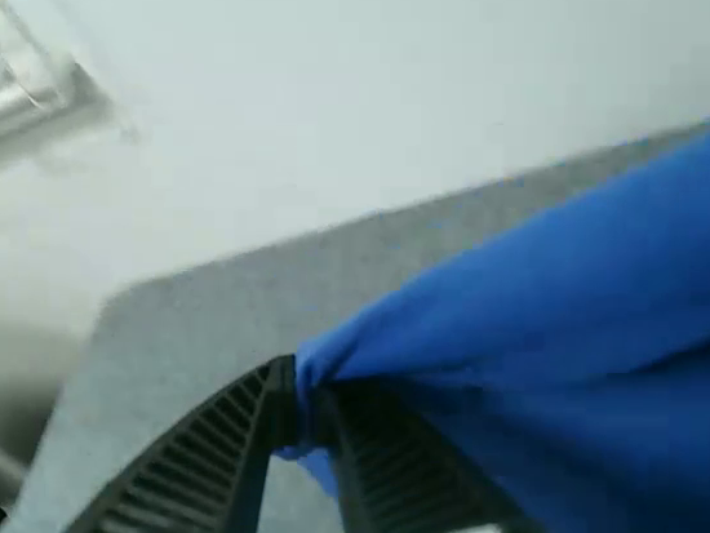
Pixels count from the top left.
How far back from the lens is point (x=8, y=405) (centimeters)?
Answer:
99.4 cm
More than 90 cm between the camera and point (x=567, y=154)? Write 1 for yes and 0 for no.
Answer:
0
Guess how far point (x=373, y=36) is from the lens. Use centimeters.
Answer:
52.3 cm
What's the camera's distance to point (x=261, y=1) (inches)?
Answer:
19.8 in
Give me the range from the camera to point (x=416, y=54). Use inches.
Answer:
21.0 in
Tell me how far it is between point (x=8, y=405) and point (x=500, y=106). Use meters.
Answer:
0.943 m
